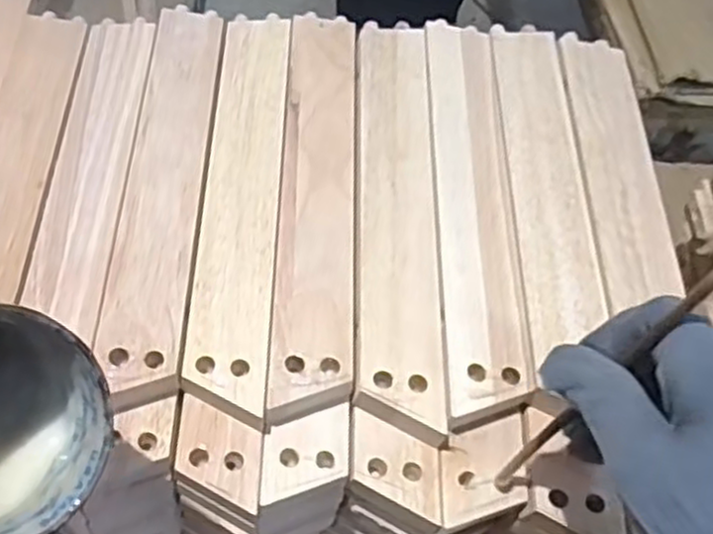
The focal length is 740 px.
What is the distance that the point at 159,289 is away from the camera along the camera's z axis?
389 millimetres

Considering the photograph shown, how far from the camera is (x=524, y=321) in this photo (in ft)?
1.363

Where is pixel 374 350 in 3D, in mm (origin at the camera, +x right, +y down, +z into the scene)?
(8, 44, 391)

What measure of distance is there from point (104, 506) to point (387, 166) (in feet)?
0.845

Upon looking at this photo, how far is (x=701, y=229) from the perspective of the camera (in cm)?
69.0

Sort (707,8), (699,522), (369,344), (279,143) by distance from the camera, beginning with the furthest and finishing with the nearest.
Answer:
1. (707,8)
2. (279,143)
3. (369,344)
4. (699,522)

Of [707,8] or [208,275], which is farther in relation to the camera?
[707,8]

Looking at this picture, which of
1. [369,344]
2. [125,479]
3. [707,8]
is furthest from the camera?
[707,8]

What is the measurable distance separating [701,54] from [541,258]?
0.534 m

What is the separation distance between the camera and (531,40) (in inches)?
22.06

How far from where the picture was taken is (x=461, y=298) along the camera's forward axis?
0.418 meters

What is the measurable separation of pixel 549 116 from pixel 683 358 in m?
0.278

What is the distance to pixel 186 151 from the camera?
447 mm

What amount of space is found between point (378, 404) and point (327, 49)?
0.258m

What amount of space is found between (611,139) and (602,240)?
0.270 ft

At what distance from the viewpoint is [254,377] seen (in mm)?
370

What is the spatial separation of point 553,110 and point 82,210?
307 mm

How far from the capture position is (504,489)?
38.2cm

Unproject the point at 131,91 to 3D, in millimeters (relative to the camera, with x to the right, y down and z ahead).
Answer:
(-146, -113, 471)

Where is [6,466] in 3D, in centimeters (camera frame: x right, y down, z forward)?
(-12.8, 7.3, 25.2)

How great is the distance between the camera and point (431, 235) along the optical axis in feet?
1.441

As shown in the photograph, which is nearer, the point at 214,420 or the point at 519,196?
the point at 214,420
